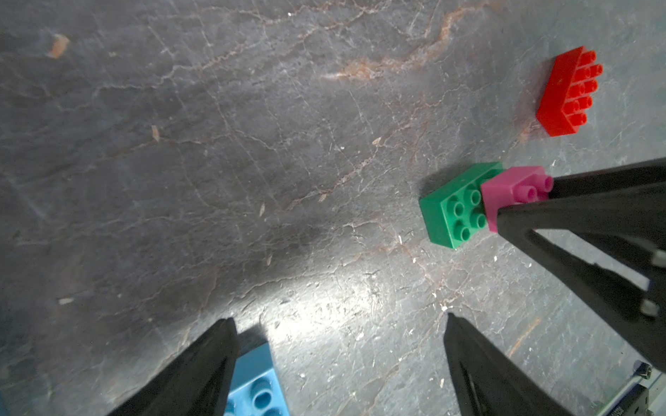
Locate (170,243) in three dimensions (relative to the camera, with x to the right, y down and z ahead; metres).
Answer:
(-0.071, 0.014, 0.106)

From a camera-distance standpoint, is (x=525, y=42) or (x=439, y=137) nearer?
(x=439, y=137)

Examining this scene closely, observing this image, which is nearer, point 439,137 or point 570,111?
point 439,137

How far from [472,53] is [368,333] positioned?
0.648 ft

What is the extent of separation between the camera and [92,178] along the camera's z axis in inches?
3.69

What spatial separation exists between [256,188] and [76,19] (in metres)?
0.09

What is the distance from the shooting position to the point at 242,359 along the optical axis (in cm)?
11.9

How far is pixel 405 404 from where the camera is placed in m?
0.17

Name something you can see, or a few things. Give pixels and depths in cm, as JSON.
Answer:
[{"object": "blue brick", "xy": [256, 384], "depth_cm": 10.7}, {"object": "red brick", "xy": [566, 94], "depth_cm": 19.1}]

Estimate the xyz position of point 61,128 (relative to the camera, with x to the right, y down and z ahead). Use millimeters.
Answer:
(-101, -28, 89)

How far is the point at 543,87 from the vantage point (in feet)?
0.68

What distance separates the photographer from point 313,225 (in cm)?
13.1

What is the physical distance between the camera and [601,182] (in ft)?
0.43

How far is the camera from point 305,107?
12.4 centimetres

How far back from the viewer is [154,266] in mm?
104

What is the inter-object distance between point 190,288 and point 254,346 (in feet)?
0.14

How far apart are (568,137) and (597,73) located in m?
0.05

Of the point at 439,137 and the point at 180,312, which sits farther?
the point at 439,137
